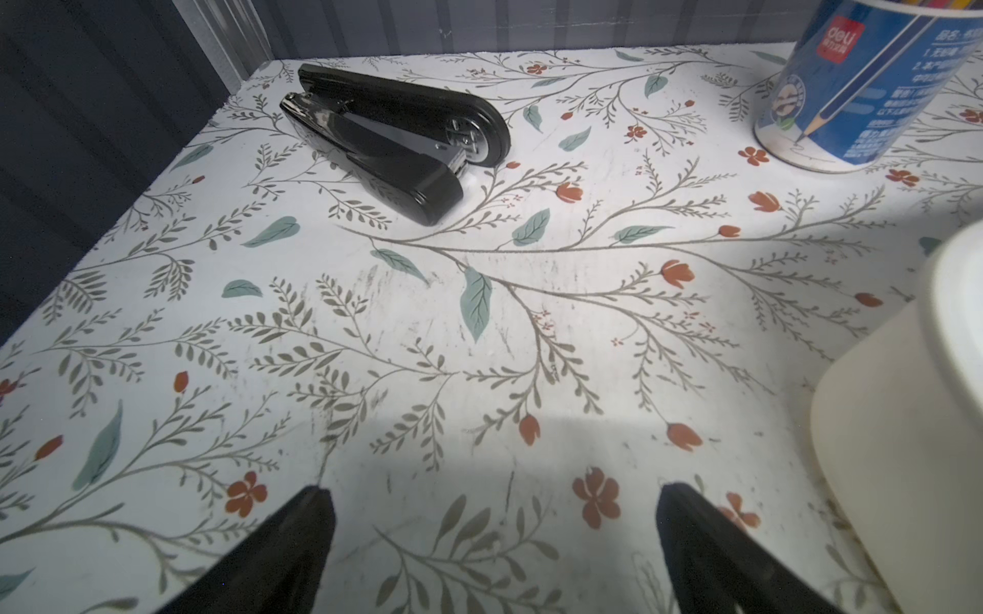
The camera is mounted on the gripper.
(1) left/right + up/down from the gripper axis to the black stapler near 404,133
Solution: left by 5 cm / up by 8 cm
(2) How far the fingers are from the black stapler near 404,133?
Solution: approximately 19 cm
